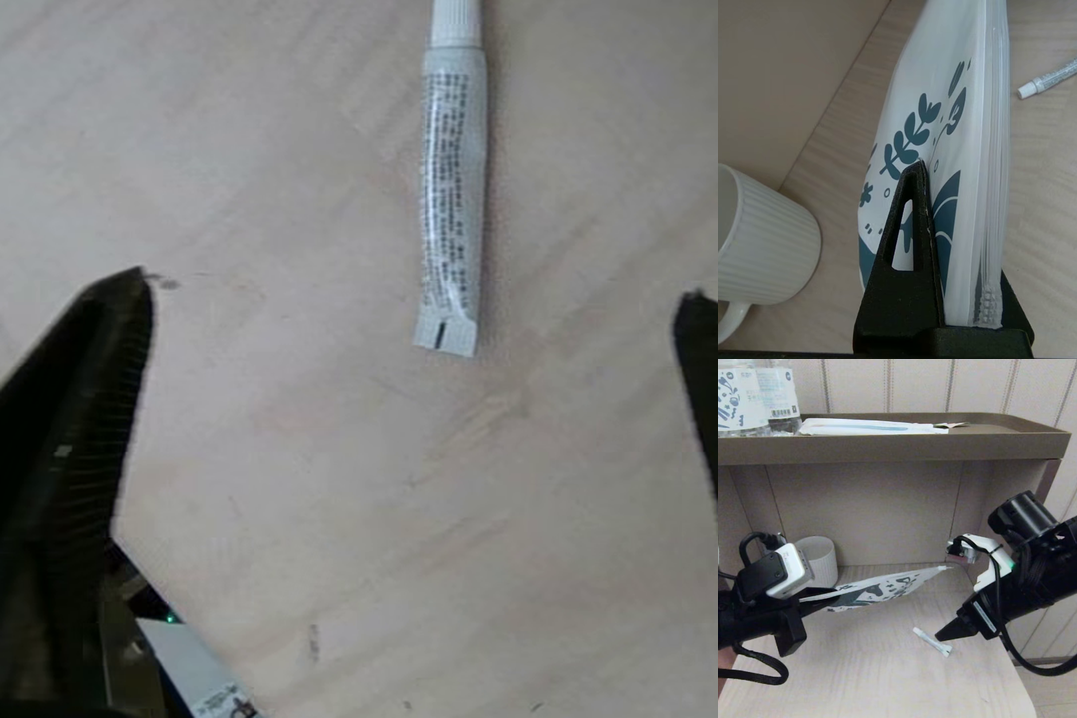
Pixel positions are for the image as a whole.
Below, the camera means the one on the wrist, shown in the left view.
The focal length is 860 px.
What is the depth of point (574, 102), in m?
0.175
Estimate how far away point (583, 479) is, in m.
0.188
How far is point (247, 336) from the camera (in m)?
0.199
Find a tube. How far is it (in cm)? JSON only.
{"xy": [454, 167], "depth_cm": 17.6}
